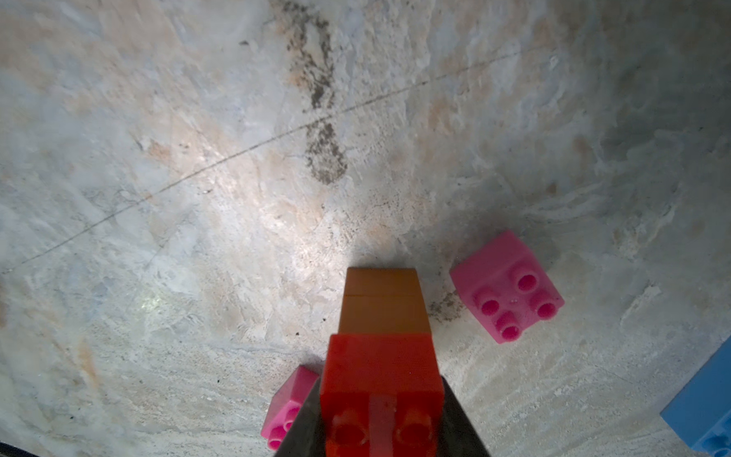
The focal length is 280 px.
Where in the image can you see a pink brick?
(506, 287)

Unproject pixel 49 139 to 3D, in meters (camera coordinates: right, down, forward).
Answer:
(-0.114, -0.030, 0.105)

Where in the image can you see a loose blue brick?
(726, 407)

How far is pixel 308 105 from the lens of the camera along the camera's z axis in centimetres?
10.0

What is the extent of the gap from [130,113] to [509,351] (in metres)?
0.193

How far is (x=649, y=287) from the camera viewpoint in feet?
0.423

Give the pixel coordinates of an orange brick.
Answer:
[384, 301]

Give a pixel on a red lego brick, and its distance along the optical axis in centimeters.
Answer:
(379,373), 7.5 centimeters

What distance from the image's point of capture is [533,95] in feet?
0.320

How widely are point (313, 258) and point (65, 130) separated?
9.8 centimetres

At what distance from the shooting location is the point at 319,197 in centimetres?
11.3

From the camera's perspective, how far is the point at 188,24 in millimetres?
90

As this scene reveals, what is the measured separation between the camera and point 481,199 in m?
0.113

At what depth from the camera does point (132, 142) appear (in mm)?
105

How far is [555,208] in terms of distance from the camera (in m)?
0.115

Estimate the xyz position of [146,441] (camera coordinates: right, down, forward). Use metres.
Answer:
(-0.134, 0.122, 0.175)

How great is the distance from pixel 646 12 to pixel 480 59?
0.055m

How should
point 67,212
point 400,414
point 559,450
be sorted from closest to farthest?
point 400,414, point 67,212, point 559,450

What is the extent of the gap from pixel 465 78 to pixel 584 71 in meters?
0.042

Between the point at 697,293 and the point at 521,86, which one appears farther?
the point at 697,293

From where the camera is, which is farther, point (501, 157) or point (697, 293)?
point (697, 293)
